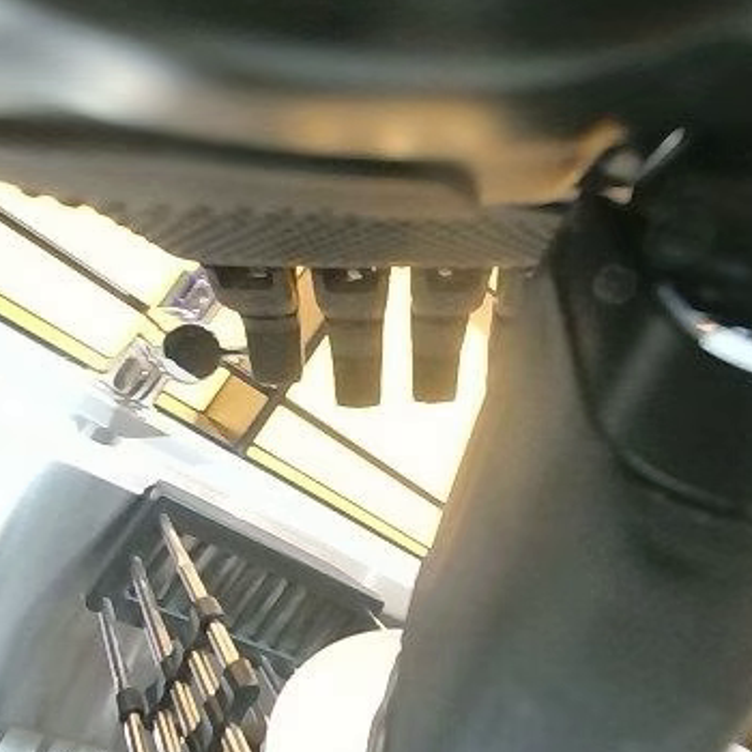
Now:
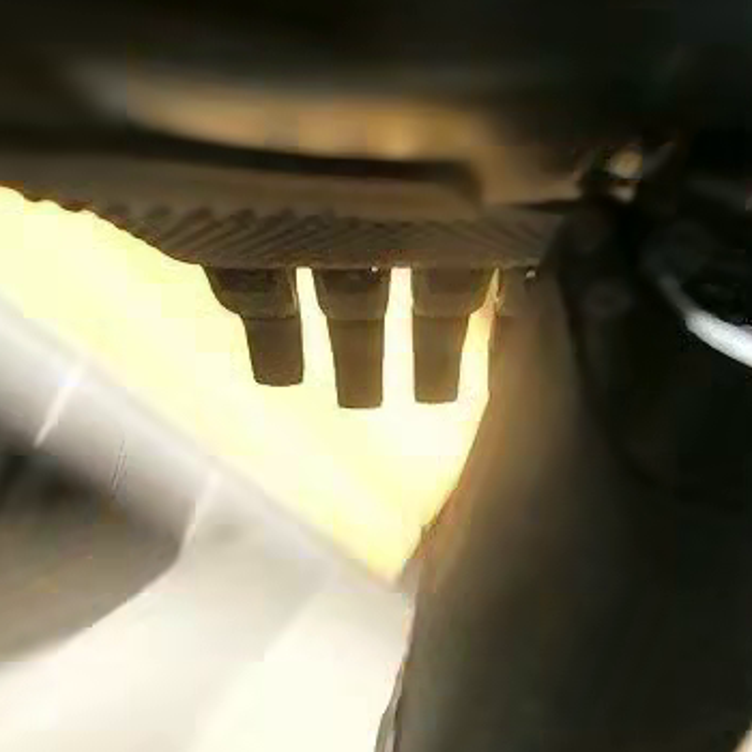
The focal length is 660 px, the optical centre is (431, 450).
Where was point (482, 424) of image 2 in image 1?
on the gripper
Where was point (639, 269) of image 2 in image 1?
on the gripper
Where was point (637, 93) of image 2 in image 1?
on the gripper
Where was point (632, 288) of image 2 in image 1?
on the gripper
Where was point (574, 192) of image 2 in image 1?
on the gripper
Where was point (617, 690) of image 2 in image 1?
on the gripper
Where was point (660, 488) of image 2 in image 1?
on the gripper
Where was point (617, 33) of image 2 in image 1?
on the gripper
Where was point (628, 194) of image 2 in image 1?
on the gripper
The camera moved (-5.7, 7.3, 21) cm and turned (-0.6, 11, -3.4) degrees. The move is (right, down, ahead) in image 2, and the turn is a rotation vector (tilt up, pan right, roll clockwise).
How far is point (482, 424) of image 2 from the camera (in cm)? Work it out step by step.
Match in image 1: it moves with the camera, so can't triangulate
Estimated depth ≈ 6.4 cm
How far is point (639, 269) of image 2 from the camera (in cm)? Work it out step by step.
Match in image 1: it moves with the camera, so can't triangulate
Estimated depth ≈ 5.0 cm
